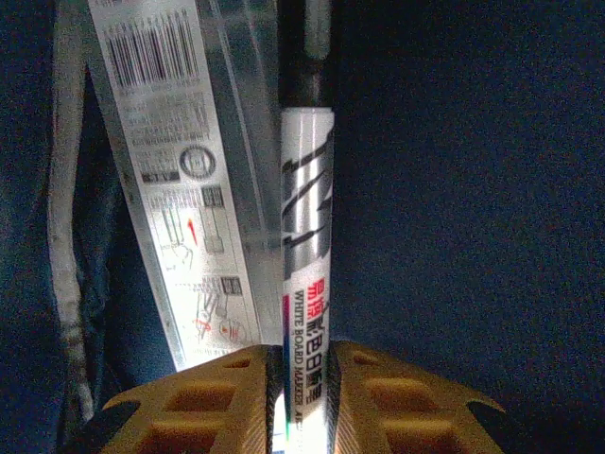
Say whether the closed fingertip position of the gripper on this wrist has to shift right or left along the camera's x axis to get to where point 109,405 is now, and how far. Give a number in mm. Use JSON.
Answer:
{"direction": "left", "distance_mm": 34}

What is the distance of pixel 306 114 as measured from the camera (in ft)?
0.22

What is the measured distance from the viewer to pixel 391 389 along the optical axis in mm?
72

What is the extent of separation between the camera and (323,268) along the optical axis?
0.08 meters

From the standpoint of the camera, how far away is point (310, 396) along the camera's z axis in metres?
0.08

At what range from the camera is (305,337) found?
78 millimetres

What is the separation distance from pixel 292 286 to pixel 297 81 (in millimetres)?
40

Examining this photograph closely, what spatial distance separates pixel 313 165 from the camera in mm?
69

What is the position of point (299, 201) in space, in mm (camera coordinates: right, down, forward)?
(-1, -5, 71)

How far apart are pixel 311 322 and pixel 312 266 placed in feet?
0.04

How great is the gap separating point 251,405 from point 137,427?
0.02m

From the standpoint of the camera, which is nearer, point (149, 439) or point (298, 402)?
point (149, 439)

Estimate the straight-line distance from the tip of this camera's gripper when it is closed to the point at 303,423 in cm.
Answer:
1.4

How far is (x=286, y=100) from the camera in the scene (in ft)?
0.22

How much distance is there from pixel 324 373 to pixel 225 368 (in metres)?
0.02

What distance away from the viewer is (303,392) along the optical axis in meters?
0.08

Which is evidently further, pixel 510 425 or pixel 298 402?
pixel 298 402

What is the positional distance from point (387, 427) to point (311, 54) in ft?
0.21

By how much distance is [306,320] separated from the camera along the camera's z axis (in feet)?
0.26

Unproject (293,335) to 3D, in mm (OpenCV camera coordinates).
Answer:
(-2, 23, 78)

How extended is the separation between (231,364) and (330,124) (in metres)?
0.05

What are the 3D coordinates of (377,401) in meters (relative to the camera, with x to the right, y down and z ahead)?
(0.015, 0.035, 0.073)

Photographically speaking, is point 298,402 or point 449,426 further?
point 298,402

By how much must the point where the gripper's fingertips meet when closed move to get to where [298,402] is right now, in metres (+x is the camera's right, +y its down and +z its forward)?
(-0.002, 0.003, -0.013)
